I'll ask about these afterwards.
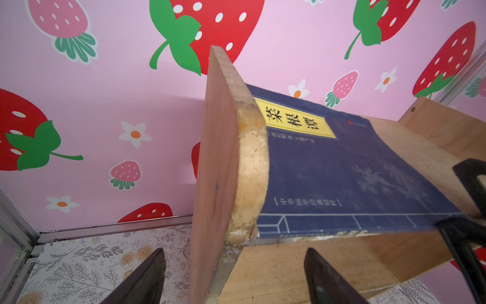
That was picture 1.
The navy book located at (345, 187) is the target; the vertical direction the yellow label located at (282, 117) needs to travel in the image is down.
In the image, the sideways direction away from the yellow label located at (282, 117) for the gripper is left.
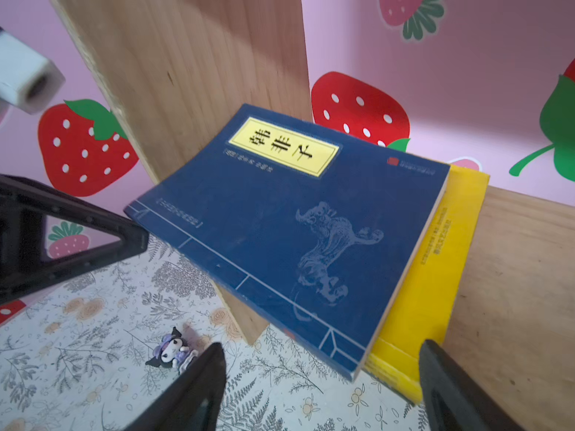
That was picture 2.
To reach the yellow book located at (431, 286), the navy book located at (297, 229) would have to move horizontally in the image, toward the right.
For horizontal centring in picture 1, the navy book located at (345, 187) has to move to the left.
